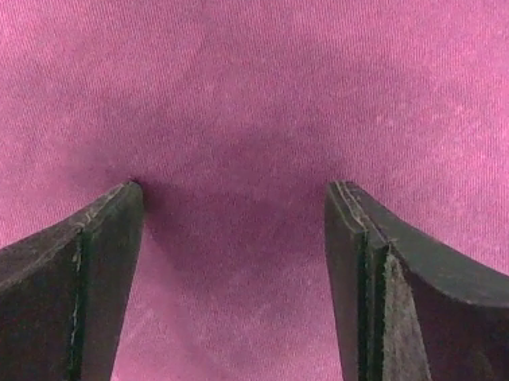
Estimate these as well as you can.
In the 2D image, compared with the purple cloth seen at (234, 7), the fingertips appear lower.
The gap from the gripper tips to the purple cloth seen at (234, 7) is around 0.050 m.
